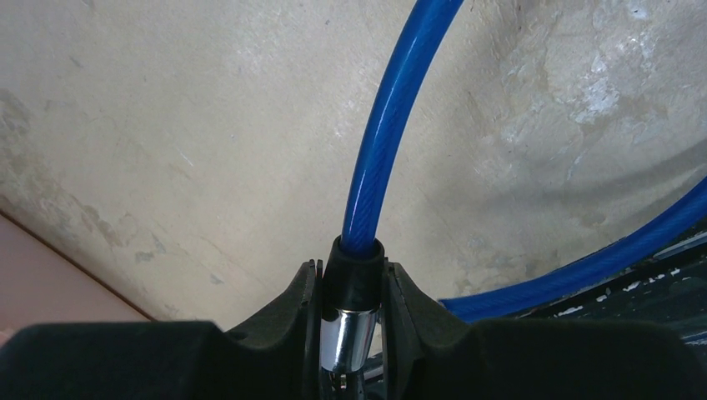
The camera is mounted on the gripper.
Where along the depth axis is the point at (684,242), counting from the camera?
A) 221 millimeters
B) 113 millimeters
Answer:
A)
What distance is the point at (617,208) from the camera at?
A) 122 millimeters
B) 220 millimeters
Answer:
B)
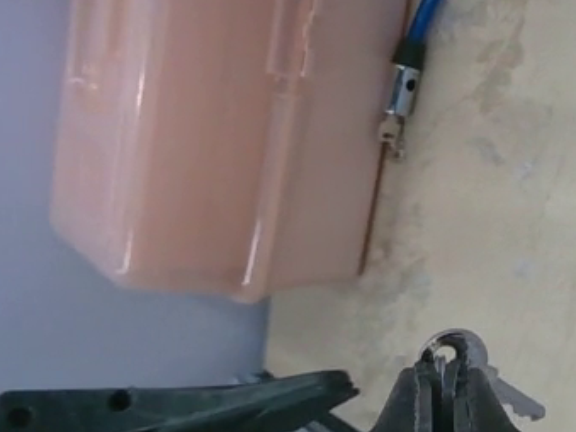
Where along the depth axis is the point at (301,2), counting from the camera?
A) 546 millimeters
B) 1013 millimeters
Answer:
A)
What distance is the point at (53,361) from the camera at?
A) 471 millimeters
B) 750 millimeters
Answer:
B)
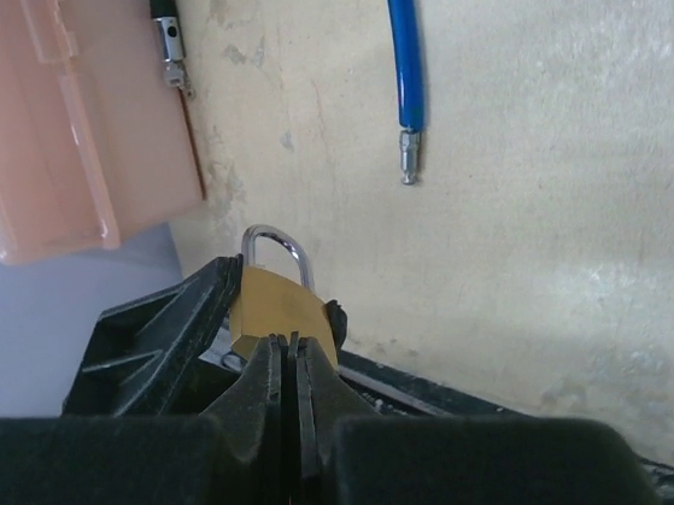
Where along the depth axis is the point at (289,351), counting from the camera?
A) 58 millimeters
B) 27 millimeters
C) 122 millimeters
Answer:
C)
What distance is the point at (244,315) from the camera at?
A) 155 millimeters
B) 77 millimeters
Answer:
A)
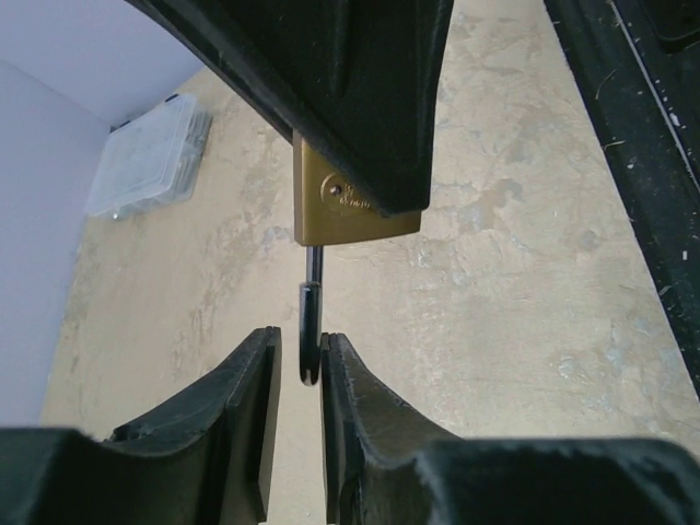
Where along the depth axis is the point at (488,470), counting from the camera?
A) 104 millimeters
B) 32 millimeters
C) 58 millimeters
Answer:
B)
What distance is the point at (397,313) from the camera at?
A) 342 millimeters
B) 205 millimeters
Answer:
A)
